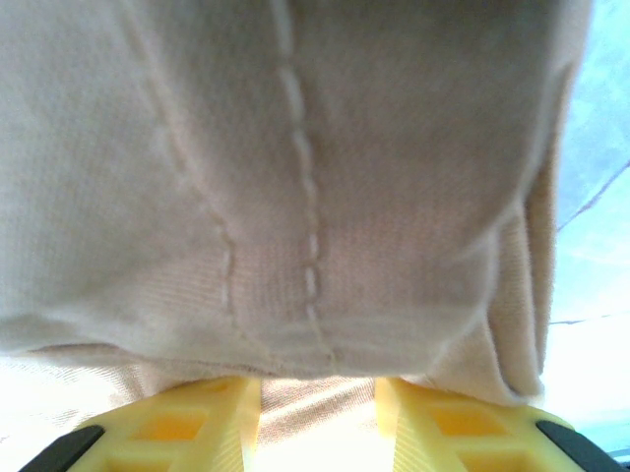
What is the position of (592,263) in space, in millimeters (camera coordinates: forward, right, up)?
(64, 47, -4)

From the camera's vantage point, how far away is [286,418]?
0.10 metres

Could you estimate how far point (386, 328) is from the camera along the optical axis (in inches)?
2.54

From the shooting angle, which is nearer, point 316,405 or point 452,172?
point 452,172

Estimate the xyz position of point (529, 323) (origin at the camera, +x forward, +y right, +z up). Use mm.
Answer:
(68, 39, -15)

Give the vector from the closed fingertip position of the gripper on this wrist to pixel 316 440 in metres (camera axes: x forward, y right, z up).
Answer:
(0.016, 0.000, -0.023)

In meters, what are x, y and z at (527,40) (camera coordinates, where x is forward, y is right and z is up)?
(0.038, 0.022, 0.020)

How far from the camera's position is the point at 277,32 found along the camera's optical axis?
0.04m

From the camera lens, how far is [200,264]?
5.7 centimetres

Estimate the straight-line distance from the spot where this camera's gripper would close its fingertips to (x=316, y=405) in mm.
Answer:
8

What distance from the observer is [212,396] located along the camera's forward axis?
0.238 feet

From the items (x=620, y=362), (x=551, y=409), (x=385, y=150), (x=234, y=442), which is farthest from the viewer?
(x=551, y=409)

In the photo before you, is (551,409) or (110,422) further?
(551,409)

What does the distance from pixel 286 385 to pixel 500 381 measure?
0.148 ft

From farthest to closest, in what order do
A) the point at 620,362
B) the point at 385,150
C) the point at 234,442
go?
the point at 620,362 > the point at 234,442 > the point at 385,150

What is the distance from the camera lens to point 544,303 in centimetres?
6.8

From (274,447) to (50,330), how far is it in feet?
0.24

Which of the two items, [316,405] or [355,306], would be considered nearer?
[355,306]

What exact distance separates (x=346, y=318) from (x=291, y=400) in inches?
1.69

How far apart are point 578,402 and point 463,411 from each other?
2.65 inches

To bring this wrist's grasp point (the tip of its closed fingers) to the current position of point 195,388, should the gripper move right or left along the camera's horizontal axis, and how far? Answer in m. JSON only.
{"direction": "left", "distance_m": 0.024}

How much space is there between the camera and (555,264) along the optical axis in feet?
0.21

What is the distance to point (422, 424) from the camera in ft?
0.21

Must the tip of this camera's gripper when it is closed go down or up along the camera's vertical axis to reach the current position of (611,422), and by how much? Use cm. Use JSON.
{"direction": "down", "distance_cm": 2.5}

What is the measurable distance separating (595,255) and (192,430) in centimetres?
7.5

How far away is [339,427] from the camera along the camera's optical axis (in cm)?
10.3

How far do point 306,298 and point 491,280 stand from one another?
0.03m
